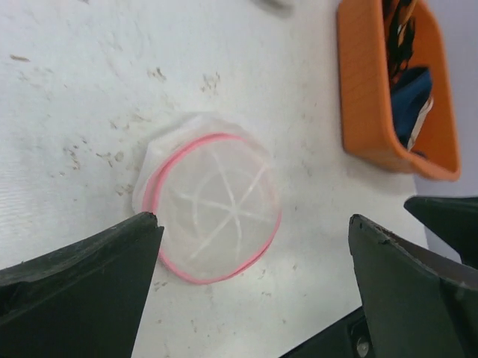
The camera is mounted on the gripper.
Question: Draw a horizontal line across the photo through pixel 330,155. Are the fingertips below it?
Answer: Yes

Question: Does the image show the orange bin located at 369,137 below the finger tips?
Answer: No

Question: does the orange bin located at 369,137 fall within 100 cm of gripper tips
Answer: Yes

